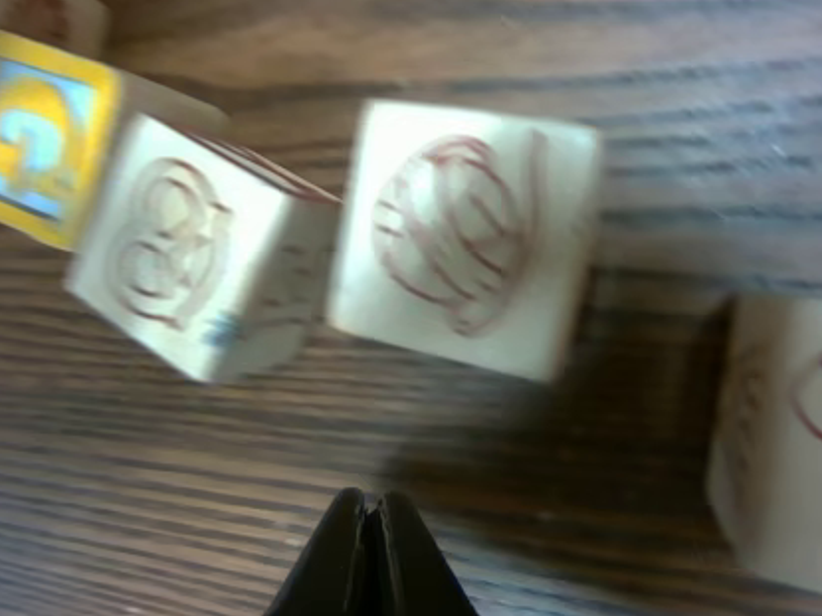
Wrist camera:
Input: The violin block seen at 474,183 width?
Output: 30 mm
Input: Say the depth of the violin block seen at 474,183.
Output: 77 mm
